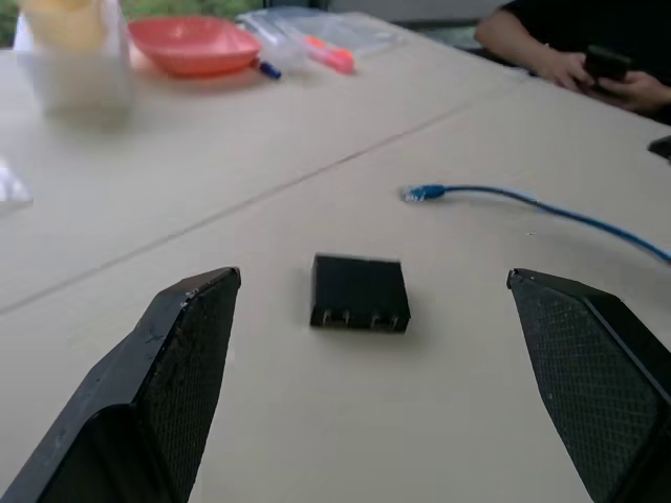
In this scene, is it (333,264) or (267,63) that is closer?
(333,264)

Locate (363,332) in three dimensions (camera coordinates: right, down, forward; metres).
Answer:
(0.015, 0.042, 0.221)

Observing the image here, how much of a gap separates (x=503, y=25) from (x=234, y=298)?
0.93 meters

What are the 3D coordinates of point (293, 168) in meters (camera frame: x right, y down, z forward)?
(-0.034, -0.068, 0.331)

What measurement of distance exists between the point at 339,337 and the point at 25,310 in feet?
0.50

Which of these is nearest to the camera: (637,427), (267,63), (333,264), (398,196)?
(637,427)

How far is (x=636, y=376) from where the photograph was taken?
0.198 ft

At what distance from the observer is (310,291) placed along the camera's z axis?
235mm

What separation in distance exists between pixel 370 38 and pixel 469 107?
220 mm

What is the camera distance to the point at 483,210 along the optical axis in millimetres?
330

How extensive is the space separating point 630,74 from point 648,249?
531mm

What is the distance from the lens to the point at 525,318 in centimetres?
9.3

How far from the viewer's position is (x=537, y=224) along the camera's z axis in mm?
324

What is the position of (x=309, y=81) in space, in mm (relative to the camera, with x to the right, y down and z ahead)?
(-31, -207, 494)

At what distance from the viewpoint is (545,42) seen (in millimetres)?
832

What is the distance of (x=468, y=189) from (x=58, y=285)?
0.949ft

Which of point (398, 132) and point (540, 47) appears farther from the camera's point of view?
point (540, 47)

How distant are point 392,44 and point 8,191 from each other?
0.58 m

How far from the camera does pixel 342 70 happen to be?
526mm

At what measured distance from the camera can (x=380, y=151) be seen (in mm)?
381

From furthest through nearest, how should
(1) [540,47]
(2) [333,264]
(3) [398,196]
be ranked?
(1) [540,47]
(3) [398,196]
(2) [333,264]

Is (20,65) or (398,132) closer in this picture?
(20,65)

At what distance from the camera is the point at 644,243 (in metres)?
0.32
